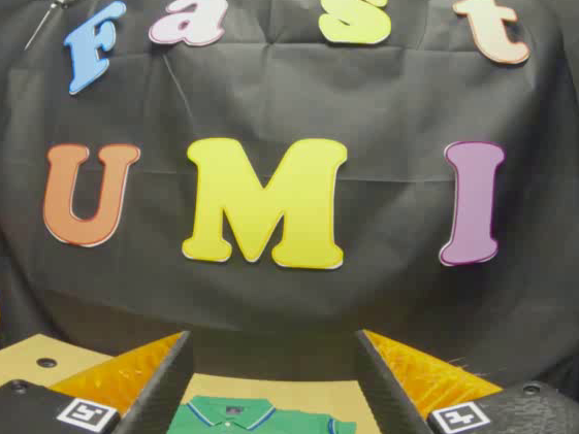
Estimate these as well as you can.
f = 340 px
(1) Report the depth value at the surface at column 321, row 155. (in cm)
Solution: approx. 73.2 centimeters
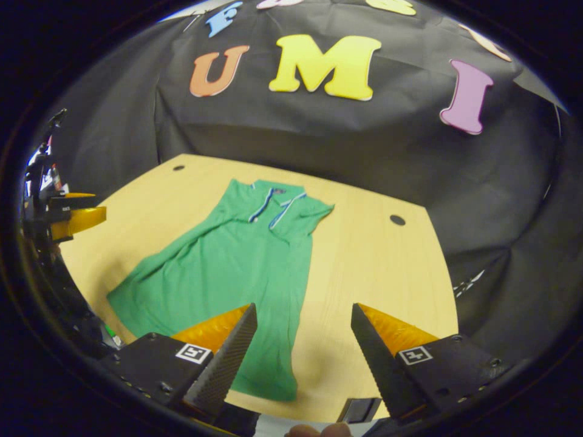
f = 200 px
(2) Report the depth value at the surface at column 203, row 186. (in cm)
Solution: approx. 59.1 centimeters
